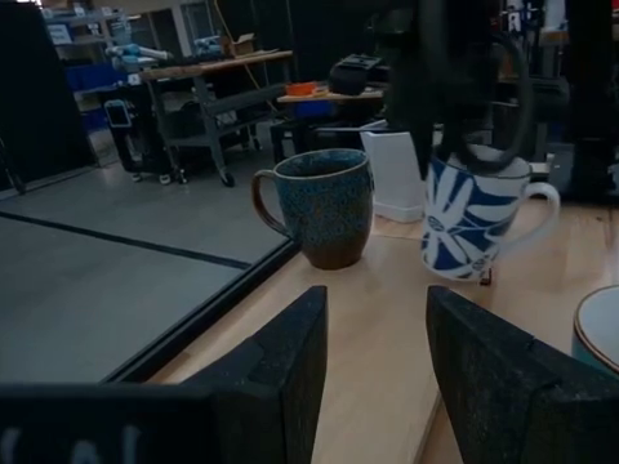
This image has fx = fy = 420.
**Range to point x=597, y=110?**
54 centimetres.

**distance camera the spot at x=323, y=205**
41 centimetres.

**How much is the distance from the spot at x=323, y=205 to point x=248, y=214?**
264 centimetres.

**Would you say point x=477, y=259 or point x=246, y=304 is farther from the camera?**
Point x=246, y=304.

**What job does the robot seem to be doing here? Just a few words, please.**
Handling mugs on a table

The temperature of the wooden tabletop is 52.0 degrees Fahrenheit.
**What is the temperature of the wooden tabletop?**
The wooden tabletop is at 52.0 degrees Fahrenheit.

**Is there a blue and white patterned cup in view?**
Yes, there is a white cup with a blue pattern on the right side.

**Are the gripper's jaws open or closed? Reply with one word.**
Open

